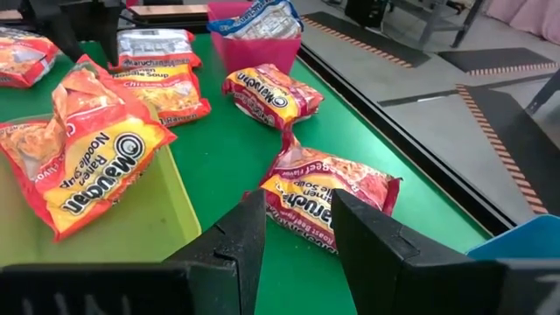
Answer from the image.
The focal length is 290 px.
Operator: A graduated filter darkens the photo progressively toward its bottom edge. Which of the blue packet at pixel column 271, row 21 or the orange Maruchan packet at pixel column 164, row 86 gets darkened more?
Robot: the orange Maruchan packet
Operator: If a gripper meant to grasp the rightmost of the orange Maruchan packet at pixel column 164, row 86 or the blue packet at pixel column 271, row 21 in the image slipped onto the other one, which did it end up grasping?
Robot: the orange Maruchan packet
Operator: Should the camera swing right or left to bring the blue bin at pixel column 531, row 241 toward the centre of the view?
Robot: right
